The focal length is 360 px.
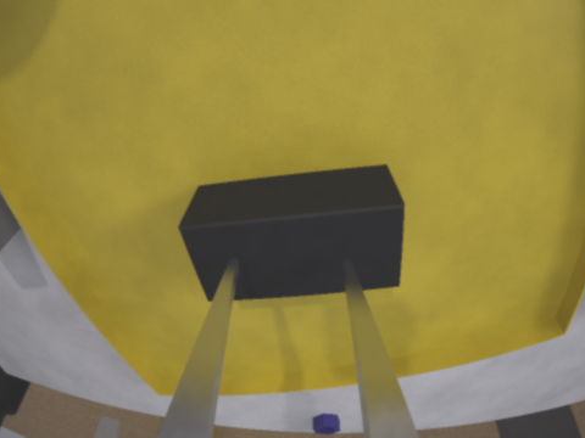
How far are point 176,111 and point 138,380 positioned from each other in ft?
0.67

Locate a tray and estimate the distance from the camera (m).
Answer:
[295, 96], 0.111 m

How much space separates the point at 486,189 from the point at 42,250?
195 mm

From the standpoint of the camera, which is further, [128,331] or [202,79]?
[128,331]

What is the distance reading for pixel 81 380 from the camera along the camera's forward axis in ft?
0.78

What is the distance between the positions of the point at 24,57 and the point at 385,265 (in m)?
0.15

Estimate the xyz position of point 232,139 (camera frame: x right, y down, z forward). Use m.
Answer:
(-0.021, -0.027, 0.120)

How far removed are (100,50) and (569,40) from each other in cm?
16.6

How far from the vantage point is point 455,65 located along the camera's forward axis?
0.10 m

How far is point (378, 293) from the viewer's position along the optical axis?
0.16 m

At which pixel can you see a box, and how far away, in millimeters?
(297, 232), 106 millimeters

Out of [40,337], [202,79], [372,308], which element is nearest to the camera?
[202,79]

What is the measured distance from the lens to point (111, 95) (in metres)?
0.11

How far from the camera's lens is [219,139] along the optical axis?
0.12 metres

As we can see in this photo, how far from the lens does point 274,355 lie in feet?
0.62

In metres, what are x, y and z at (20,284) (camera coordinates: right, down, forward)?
(-0.169, 0.041, 0.175)

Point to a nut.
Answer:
(326, 421)

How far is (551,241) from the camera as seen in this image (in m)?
0.14

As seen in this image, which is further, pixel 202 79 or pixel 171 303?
pixel 171 303

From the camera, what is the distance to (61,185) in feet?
0.43
